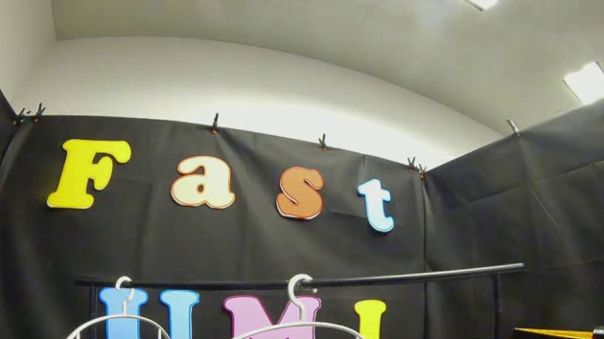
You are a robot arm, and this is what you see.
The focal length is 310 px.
In terms of distance to the camera, which is greater: the spot at pixel [265, 301] or the spot at pixel [274, 283]? Answer: The spot at pixel [265, 301].
Does the camera see the spot at pixel [193, 75] at a greater distance than the spot at pixel [177, 207]? Return a boolean. Answer: True
I'm trying to tell which is farther from the camera, the spot at pixel [476, 250] or the spot at pixel [168, 88]. Answer: The spot at pixel [168, 88].
Length of the straight line joining the spot at pixel [373, 149] and the spot at pixel [274, 283] in inches? Answer: 51.0 in.
camera to the spot at pixel [373, 149] distance pls
Give it in inches. Answer: 65.2 in.
